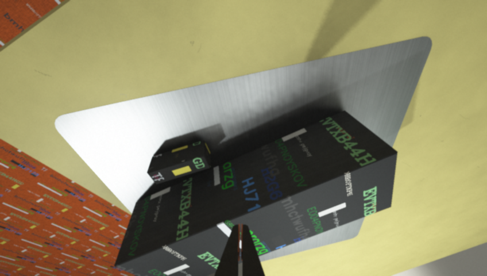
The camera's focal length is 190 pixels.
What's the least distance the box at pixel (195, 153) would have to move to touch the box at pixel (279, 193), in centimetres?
2
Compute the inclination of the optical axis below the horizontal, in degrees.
54
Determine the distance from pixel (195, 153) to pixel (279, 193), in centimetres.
8
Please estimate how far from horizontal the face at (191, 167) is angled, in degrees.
0
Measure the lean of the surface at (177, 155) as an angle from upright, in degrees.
0
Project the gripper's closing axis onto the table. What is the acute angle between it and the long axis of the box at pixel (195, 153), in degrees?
13
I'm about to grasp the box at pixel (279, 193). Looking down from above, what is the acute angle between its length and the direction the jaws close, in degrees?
22
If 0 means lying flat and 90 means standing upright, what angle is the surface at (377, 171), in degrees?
0
